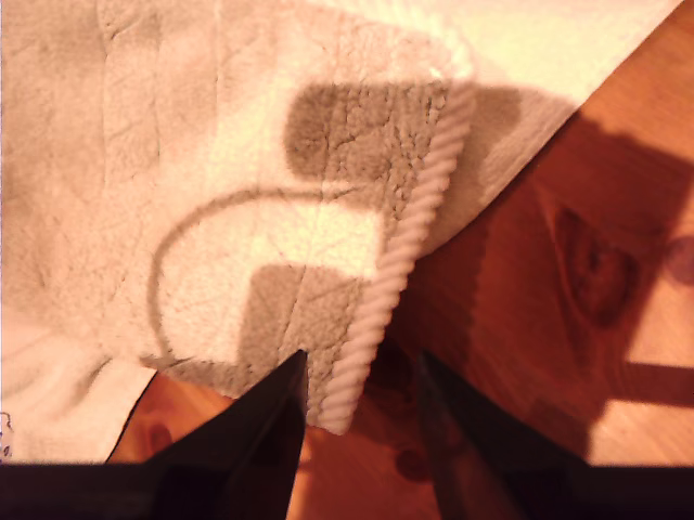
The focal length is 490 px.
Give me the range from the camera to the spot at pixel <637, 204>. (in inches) Estimated at 6.0in.
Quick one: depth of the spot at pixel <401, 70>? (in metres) The depth is 0.164m.
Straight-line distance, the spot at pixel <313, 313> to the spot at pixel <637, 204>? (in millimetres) I get 108mm.
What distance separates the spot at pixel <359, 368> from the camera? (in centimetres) Roughly 15.8cm.
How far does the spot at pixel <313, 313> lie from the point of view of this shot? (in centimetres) Estimated at 17.0cm.
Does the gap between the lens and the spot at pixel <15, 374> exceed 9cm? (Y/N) Y.
